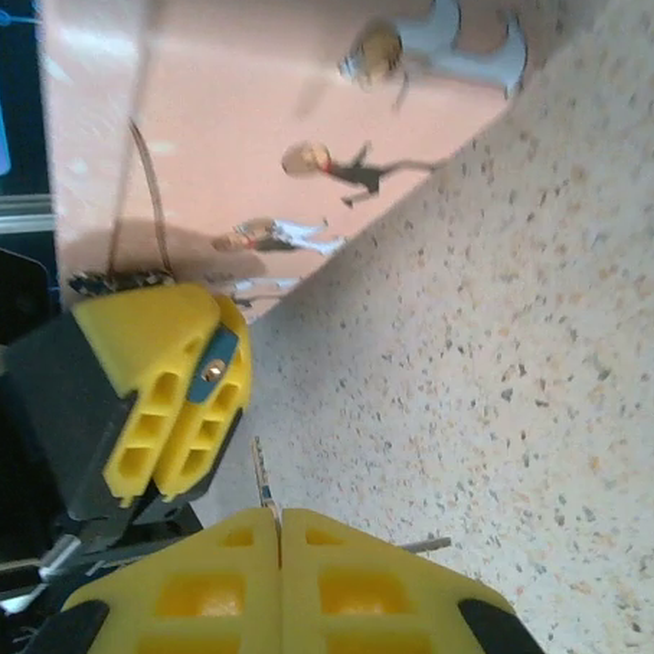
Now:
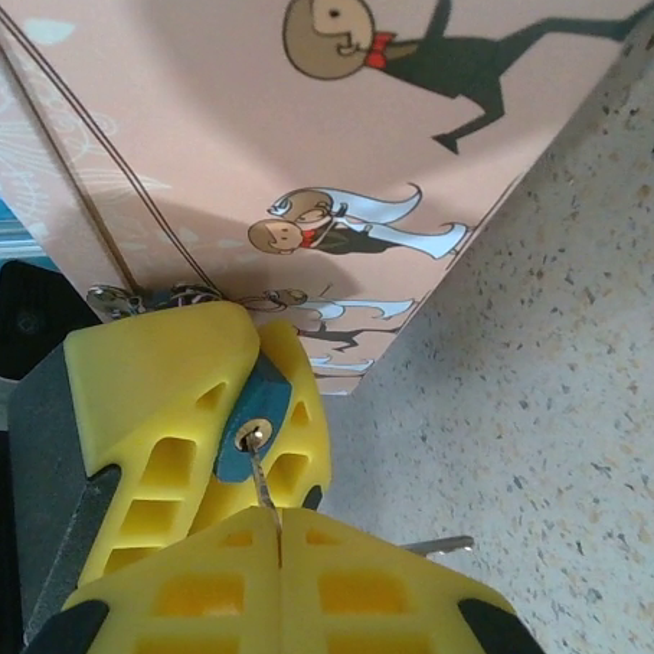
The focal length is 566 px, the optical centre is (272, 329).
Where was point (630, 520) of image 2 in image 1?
[402, 387]
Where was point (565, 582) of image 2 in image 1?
[372, 444]
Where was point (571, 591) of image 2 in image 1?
[375, 449]
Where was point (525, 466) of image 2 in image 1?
[345, 370]
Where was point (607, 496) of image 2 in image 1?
[390, 375]
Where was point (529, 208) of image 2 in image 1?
hidden
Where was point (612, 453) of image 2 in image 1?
[392, 345]
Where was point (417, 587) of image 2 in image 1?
on the gripper
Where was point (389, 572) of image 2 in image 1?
on the gripper
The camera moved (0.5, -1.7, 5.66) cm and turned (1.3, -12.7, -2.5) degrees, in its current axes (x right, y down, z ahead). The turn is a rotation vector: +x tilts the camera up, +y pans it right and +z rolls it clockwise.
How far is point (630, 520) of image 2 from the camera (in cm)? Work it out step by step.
Match in image 1: (402, 387)
Lens distortion: small
Without the rotation = (402, 387) rotated by (-1.3, 12.7, 2.5) degrees = (541, 414)
Parallax in y = 414 − 520 = -106 px
Pixels from centre = 414 − 329 = 85 px
Depth = (focal length × move down − pixels from centre × move ahead) / parallax = (566 × (-1.7) − 85 × 5.66) / (-106) = (-962.2 − 481.1) / (-106) = -1443.3 / (-106) = 13.6 cm
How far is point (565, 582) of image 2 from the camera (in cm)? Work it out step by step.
Match in image 1: (372, 444)
Lens distortion: small
Without the rotation = (372, 444) rotated by (-1.3, 12.7, 2.5) degrees = (504, 473)
Parallax in y = 473 − 582 = -109 px
Pixels from centre = 473 − 329 = 144 px
Depth = (focal length × move down − pixels from centre × move ahead) / parallax = (566 × (-1.7) − 144 × 5.66) / (-109) = (-962.2 − 815.04) / (-109) = -1777.24 / (-109) = 16.3 cm
